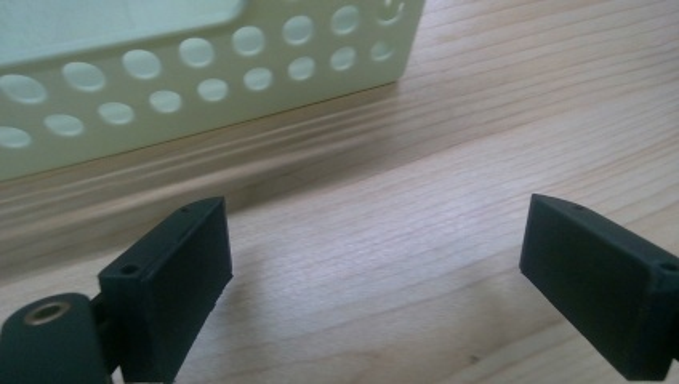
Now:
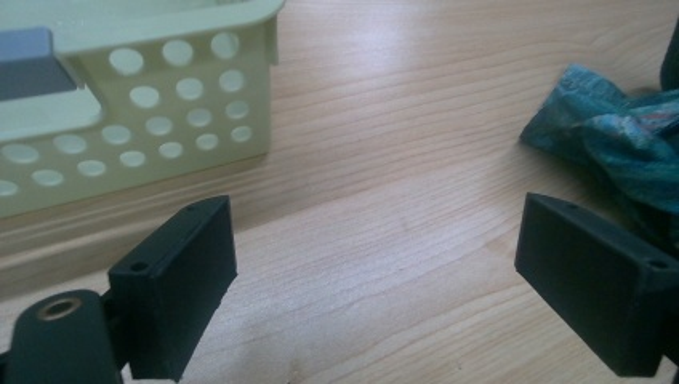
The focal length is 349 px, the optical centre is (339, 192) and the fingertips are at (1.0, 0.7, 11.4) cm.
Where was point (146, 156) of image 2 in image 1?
[271, 78]
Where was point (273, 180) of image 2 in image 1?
[411, 111]
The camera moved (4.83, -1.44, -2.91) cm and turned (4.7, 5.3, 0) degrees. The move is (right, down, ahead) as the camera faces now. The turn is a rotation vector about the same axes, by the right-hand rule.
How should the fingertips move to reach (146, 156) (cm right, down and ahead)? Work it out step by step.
Match in image 1: (271, 78)
Lens distortion: small
Without the rotation = (271, 78) rotated by (-4.7, -5.3, 0) degrees = (239, 107)
Disparity in x = 239 - 146 = 93 px
Pixels from centre = 239 - 339 = -100 px
Depth = (focal length * move right - pixels from centre * move ahead) / disparity = (349 * 4.83 - (-100) * (-2.91)) / 93 = (1685.67 - 291) / 93 = 1394.67 / 93 = 15.0 cm
Right of the camera = (x - centre x) * depth / focal length = (146 - 339) * 15.0 / 349 = -8.3 cm
Down from the camera = (y - centre y) * depth / focal length = (156 - 192) * 15.0 / 349 = -1.5 cm
Offset = (right, down, depth) - fingertips = (-8.3, -1.5, 15.0) - (1.0, 0.7, 11.4) = (-9.3, -2.2, 3.6) cm
Between the fingers? no
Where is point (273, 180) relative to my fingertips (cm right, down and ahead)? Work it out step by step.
Match in image 1: (411, 111)
Lens distortion: small
Without the rotation = (411, 111) rotated by (-4.7, -5.3, 0) degrees = (377, 142)
Disparity in x = 377 - 273 = 104 px
Pixels from centre = 377 - 339 = 38 px
Depth = (focal length * move right - pixels from centre * move ahead) / disparity = (349 * 4.83 - 38 * (-2.91)) / 104 = (1685.67 - (-110.58)) / 104 = 1796.25 / 104 = 17.3 cm
Right of the camera = (x - centre x) * depth / focal length = (273 - 339) * 17.3 / 349 = -3.3 cm
Down from the camera = (y - centre y) * depth / focal length = (180 - 192) * 17.3 / 349 = -0.6 cm
Offset = (right, down, depth) - fingertips = (-3.3, -0.6, 17.3) - (1.0, 0.7, 11.4) = (-4.3, -1.3, 5.9) cm
Between the fingers? no
